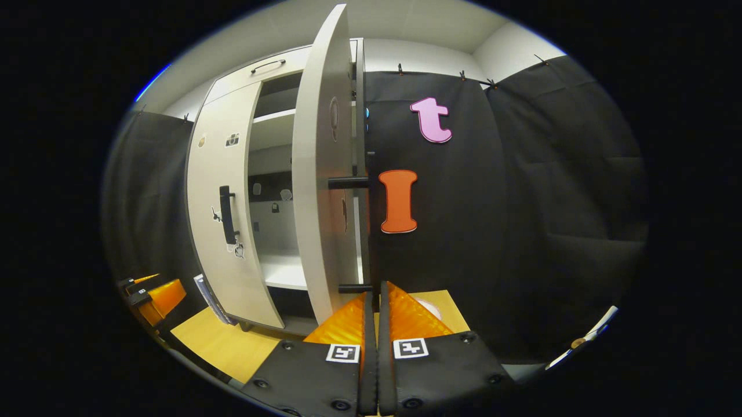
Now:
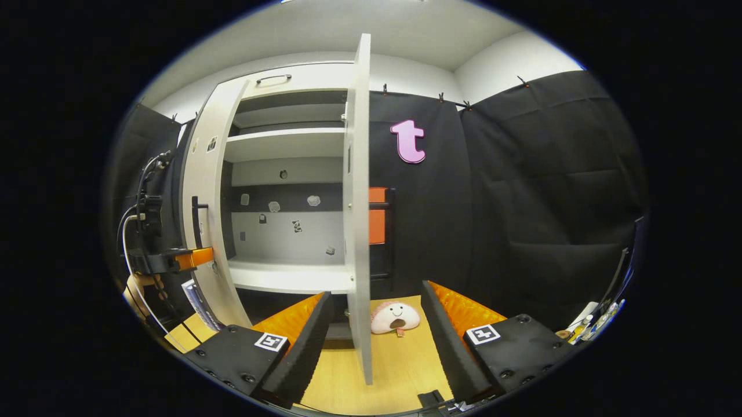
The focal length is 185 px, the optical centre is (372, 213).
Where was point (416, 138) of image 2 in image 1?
[440, 116]
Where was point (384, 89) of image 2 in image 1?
[399, 69]
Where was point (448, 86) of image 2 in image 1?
[469, 66]
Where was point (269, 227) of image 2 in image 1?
[282, 217]
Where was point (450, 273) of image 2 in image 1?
[481, 266]
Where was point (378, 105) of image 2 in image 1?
[395, 84]
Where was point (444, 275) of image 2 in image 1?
[474, 269]
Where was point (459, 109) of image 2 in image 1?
[484, 87]
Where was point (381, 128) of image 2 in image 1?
[400, 106]
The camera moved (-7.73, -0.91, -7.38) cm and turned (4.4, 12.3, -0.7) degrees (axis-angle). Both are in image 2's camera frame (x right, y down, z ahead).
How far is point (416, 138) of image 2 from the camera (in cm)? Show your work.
Same point in image 1: (440, 116)
Lens distortion: too large to triangulate
Estimated depth ≈ 93.6 cm
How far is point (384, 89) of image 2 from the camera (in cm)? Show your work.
Same point in image 1: (399, 69)
Lens distortion: too large to triangulate
Estimated depth ≈ 90.7 cm
